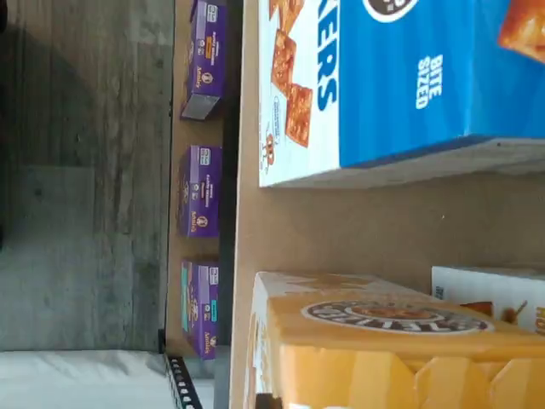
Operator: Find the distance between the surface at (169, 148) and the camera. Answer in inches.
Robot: The surface at (169, 148) sits about 40.1 inches away.
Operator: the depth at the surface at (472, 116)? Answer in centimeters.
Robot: Around 12.2 centimeters.
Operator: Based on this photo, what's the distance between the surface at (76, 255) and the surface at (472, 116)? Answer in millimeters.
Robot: Around 953 millimeters, point to point.
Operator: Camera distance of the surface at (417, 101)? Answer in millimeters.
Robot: I'd say 144 millimeters.
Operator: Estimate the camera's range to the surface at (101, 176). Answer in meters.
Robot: Depth: 0.984 meters.
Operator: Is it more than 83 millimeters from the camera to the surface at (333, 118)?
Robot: Yes.
